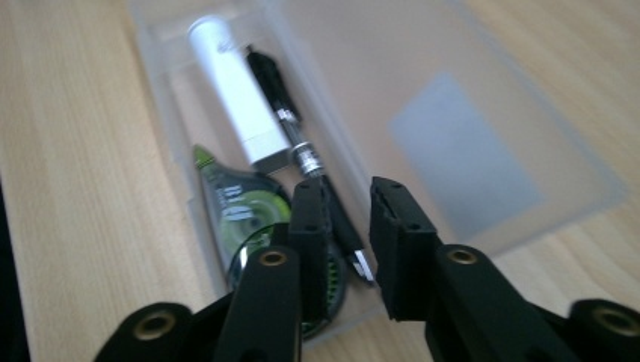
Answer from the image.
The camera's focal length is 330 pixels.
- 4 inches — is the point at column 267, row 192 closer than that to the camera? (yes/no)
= No
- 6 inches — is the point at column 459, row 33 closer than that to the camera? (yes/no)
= No
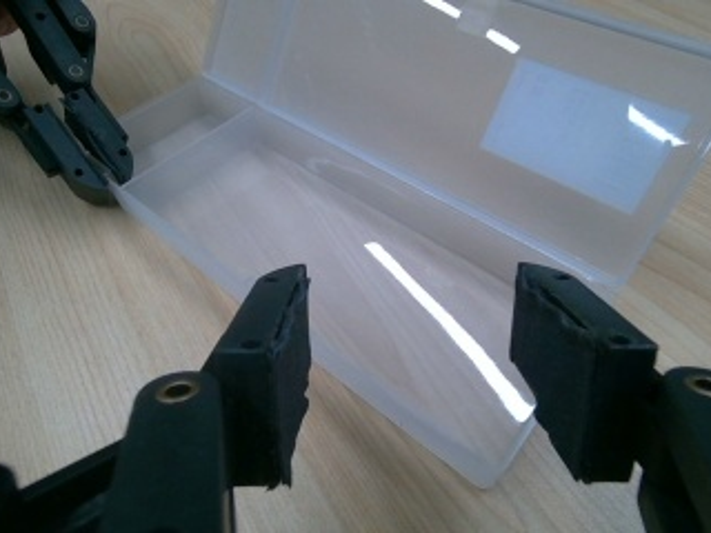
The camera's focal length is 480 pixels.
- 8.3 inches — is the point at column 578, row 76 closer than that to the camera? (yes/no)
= Yes
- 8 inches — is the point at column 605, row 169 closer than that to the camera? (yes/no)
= Yes
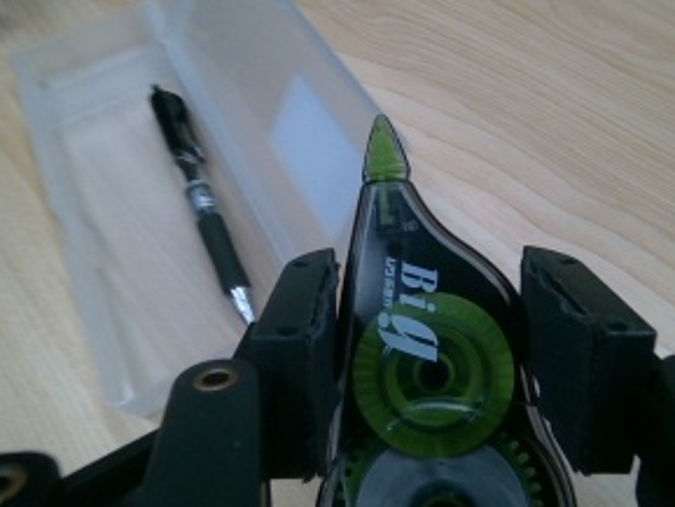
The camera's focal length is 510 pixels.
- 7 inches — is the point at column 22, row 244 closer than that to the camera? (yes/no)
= No
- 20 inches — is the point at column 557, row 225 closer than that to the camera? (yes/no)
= Yes
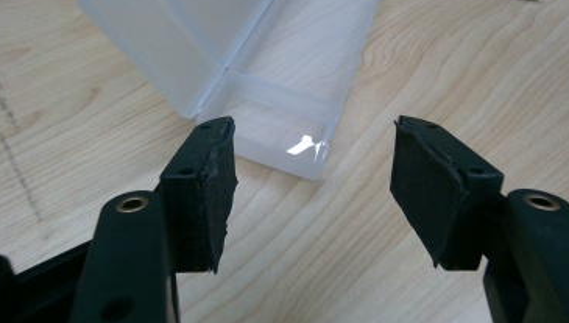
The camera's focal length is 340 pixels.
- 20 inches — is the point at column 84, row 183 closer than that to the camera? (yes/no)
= Yes
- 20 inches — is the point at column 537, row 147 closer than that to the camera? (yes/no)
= Yes
